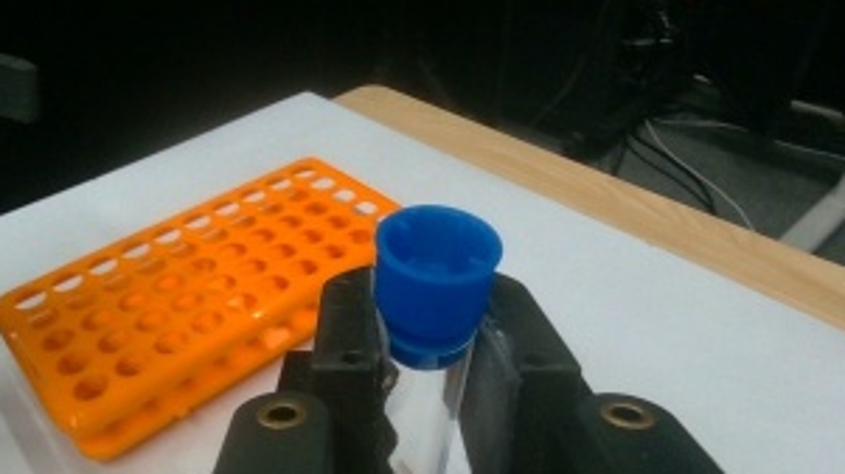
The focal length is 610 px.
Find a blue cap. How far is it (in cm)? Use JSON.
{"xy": [436, 281], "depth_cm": 6.6}
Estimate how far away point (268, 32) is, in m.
1.377
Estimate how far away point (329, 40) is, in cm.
153.9
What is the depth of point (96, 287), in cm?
36.1
